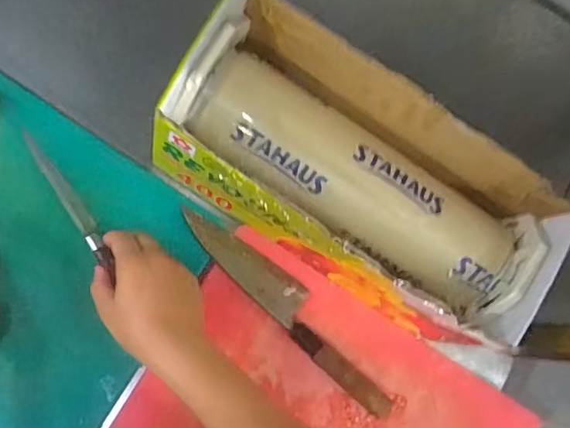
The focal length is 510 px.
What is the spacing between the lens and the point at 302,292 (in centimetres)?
52.3

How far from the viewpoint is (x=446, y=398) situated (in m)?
0.55

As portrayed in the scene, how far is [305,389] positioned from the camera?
511 millimetres

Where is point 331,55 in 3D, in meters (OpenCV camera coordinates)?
(0.038, -0.137, 0.482)

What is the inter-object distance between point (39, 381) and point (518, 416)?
50.2cm

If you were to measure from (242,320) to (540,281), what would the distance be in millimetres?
266

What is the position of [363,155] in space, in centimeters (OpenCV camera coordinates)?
(6.8, -5.0, 48.2)

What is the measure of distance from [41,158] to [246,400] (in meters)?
0.30

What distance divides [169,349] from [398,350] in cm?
26.5

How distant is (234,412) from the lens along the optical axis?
1.259ft

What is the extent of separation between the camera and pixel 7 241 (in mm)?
459

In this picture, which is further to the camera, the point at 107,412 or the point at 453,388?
the point at 453,388

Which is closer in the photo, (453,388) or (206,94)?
(206,94)

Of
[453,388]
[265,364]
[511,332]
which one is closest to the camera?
[511,332]

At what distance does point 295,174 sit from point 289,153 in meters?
0.02

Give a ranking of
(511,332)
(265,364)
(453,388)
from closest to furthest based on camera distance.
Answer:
(511,332) < (265,364) < (453,388)

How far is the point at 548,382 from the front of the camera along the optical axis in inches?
27.90

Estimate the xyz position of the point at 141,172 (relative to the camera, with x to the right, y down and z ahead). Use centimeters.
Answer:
(-14.6, -4.1, 51.3)

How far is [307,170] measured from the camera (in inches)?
18.51

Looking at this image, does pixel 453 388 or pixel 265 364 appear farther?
pixel 453 388

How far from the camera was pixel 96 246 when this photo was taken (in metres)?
0.47

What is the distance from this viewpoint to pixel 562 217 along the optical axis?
487mm

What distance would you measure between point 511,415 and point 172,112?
47.1 cm
